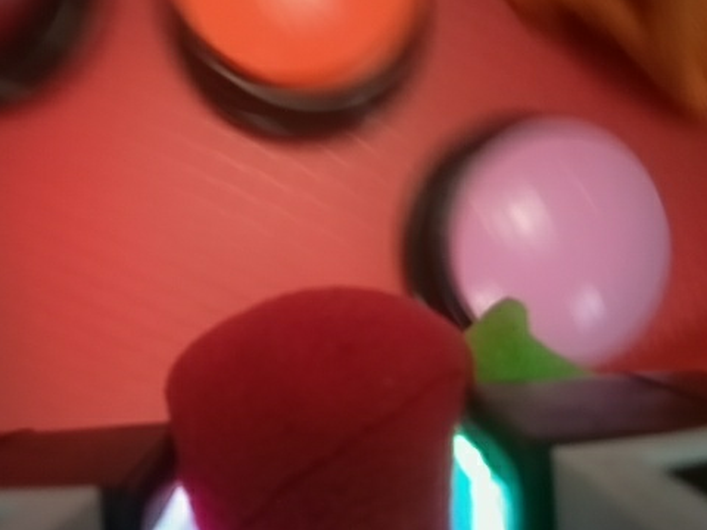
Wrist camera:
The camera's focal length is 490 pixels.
the spot at pixel (480,18) distance from viewpoint: 18.1 cm
the spot at pixel (150,167) distance from lens: 16.4 cm
the spot at pixel (59,52) or the spot at pixel (473,92) nearer camera: The spot at pixel (59,52)
point-to-point distance the spot at pixel (606,28)–the spot at pixel (150,167): 16.3 cm
depth reading for the spot at pixel (606,28): 16.6 cm
the spot at pixel (594,12) camera distance: 16.4 cm
camera range to the spot at pixel (252,286): 16.9 cm
